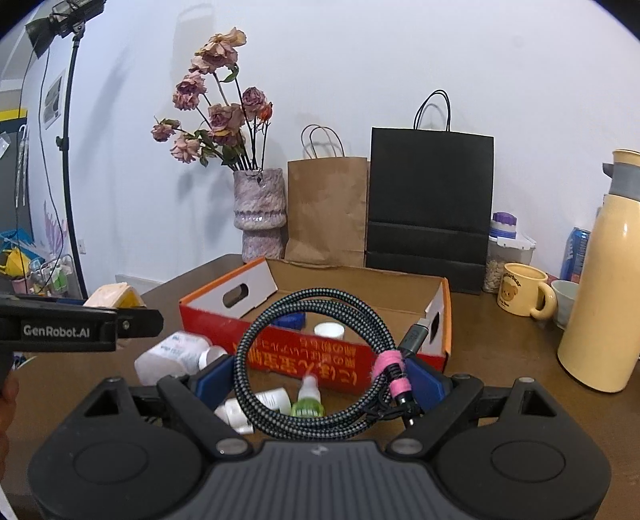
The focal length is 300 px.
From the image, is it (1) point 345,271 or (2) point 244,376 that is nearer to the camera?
(2) point 244,376

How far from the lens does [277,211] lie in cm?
70.2

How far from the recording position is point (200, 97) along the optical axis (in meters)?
0.734

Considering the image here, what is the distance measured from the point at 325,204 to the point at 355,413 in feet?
1.971

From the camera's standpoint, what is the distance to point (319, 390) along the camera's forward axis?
28.8 cm

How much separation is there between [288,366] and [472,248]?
0.435m

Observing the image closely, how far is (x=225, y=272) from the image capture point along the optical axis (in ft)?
2.301

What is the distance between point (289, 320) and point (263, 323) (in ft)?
0.908

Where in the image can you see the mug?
[520,290]

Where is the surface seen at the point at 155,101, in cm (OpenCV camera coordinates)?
(-60.6, -68.3, 79.9)

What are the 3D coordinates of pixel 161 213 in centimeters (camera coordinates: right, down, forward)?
(-58.7, -27.5, 95.4)

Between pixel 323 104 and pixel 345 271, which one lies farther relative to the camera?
pixel 323 104

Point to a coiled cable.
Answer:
(320, 360)

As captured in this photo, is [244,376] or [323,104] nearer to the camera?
[244,376]

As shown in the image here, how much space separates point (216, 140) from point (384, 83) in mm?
413

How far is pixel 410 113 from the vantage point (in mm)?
584

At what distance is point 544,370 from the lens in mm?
315

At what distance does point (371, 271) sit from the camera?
1.603 feet

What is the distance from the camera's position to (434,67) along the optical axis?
0.515 metres
